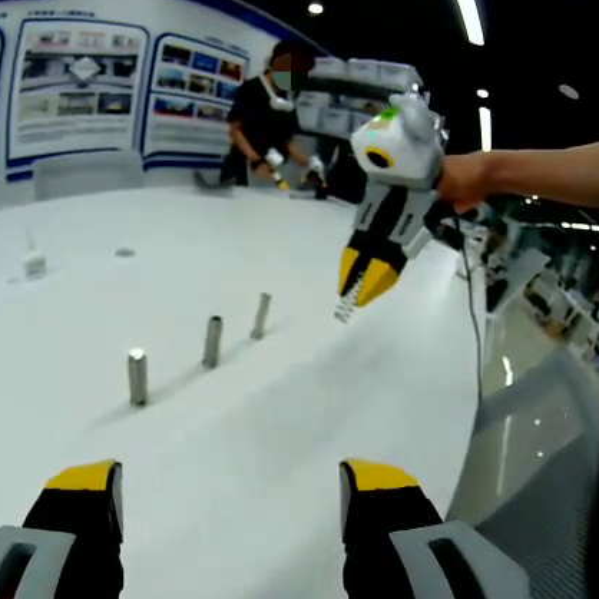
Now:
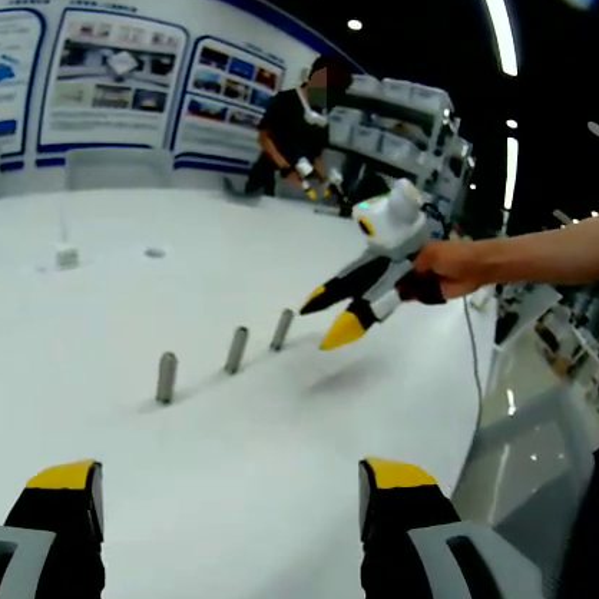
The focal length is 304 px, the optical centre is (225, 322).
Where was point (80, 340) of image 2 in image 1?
[51, 349]
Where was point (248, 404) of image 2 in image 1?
[229, 399]
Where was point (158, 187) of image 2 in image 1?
[129, 188]
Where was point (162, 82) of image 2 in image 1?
[126, 84]
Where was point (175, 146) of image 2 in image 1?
[145, 147]
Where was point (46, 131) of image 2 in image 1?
[14, 145]
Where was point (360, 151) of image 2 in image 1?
[331, 133]
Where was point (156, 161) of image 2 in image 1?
[126, 163]
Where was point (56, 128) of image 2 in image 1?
[24, 141]
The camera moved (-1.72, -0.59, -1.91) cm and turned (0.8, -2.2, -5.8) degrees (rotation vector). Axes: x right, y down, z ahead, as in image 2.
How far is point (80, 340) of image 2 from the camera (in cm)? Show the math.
Same point in image 1: (51, 349)
Lens distortion: too large to triangulate
Depth ≈ 31.8 cm
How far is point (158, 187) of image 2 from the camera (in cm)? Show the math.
Same point in image 1: (129, 188)
Lens distortion: too large to triangulate
Depth ≈ 106.9 cm
